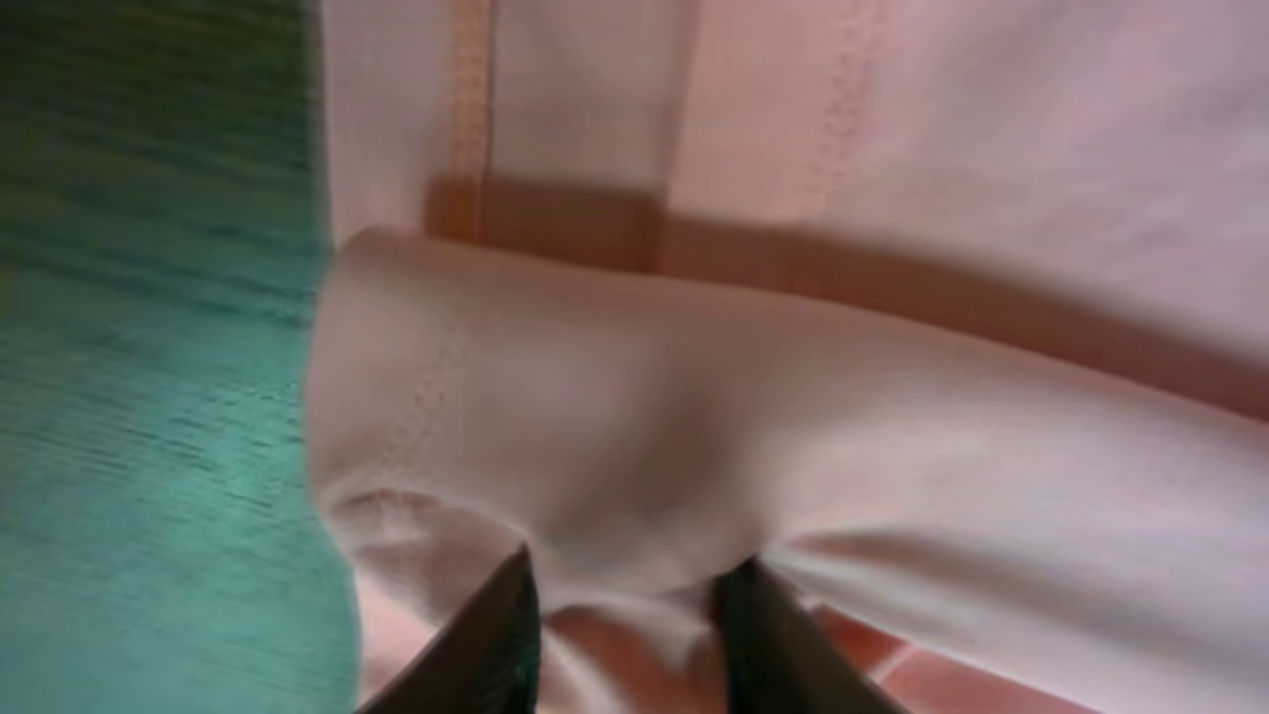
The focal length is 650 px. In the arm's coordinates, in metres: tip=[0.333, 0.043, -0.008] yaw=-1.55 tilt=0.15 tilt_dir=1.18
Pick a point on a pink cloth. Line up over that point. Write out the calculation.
Pink cloth: at (966, 433)
Where the gripper would land: (630, 585)
Gap right in the image ~ 0.041 m
Gap up in the image ~ 0.029 m
Image right, in the arm's axes = (cos(yaw), sin(yaw)) = (cos(-1.55), sin(-1.55)) = (0.021, -1.000)
Image up, in the arm's axes = (-sin(yaw), cos(yaw)) = (1.000, 0.021)
Move = gap right * image right + gap up * image up = 0.041 * (0.021, -1.000) + 0.029 * (1.000, 0.021) = (0.030, -0.040) m
New position = tip + move = (0.333, 0.043) + (0.030, -0.040) = (0.363, 0.003) m
Distance to move = sqrt(0.030**2 + (-0.040)**2) = 0.050 m
Lined up already (within 0.02 m)? 0.050 >= 0.02, so no
